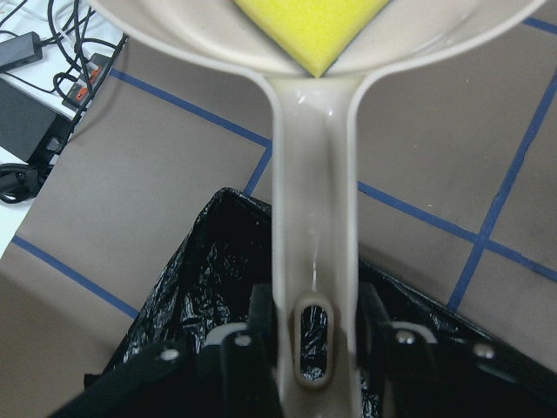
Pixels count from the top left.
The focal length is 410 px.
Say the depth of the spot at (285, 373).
144 mm

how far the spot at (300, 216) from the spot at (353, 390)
64 mm

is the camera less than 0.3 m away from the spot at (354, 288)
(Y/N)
Y

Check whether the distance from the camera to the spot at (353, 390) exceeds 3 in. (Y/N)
Y

